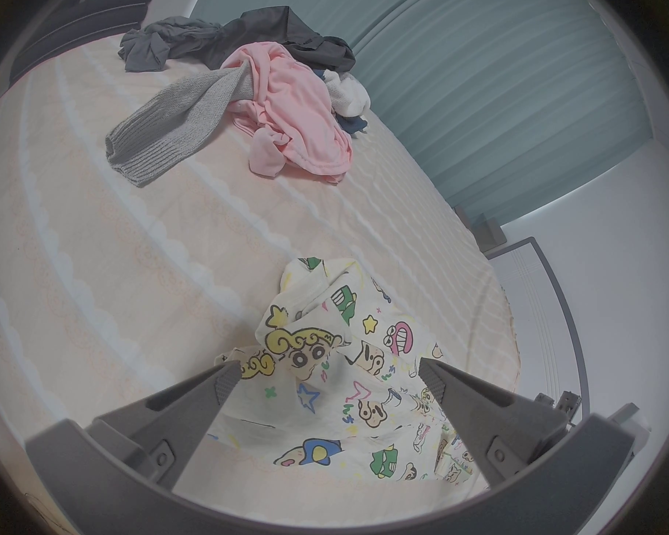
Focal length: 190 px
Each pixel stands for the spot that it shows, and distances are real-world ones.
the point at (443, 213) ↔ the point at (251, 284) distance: 0.976 meters
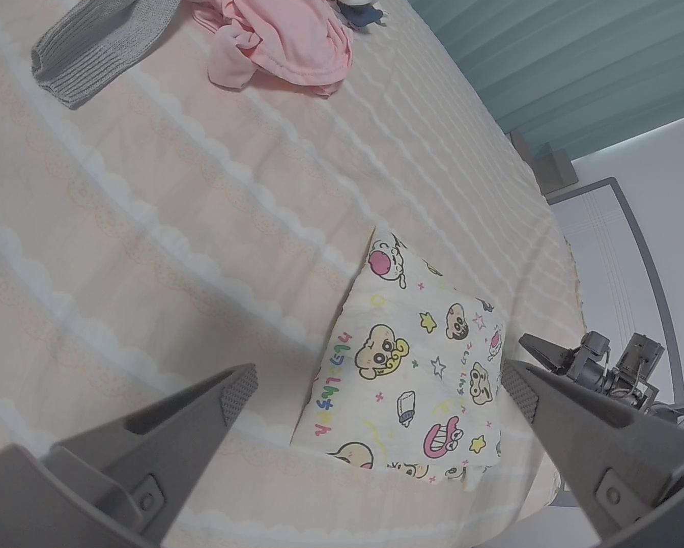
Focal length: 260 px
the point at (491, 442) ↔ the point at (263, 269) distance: 0.309 meters
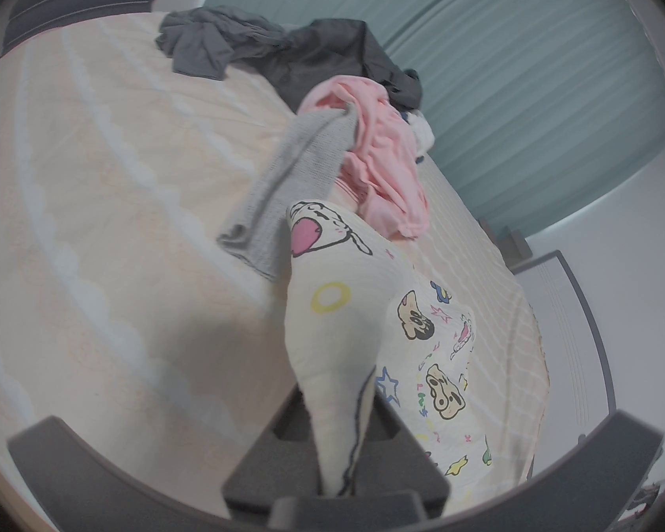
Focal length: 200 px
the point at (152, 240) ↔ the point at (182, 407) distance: 0.099 meters
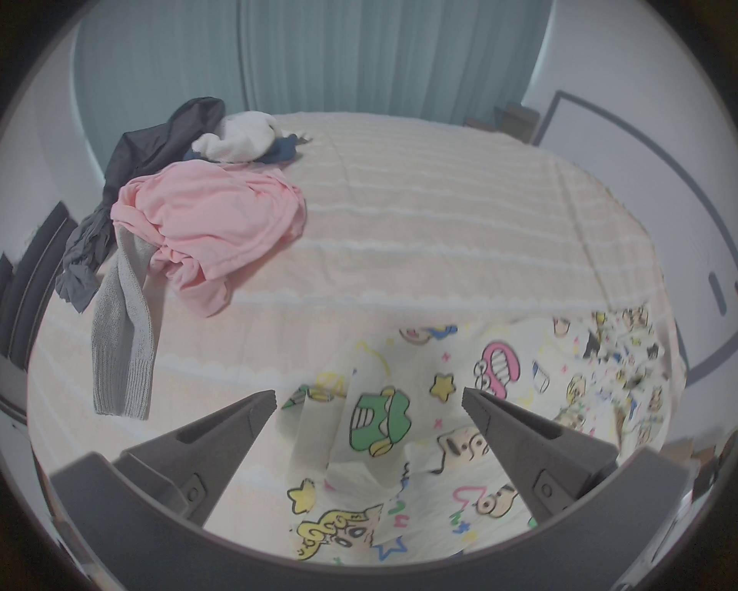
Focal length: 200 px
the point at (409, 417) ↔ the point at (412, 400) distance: 0.012 meters
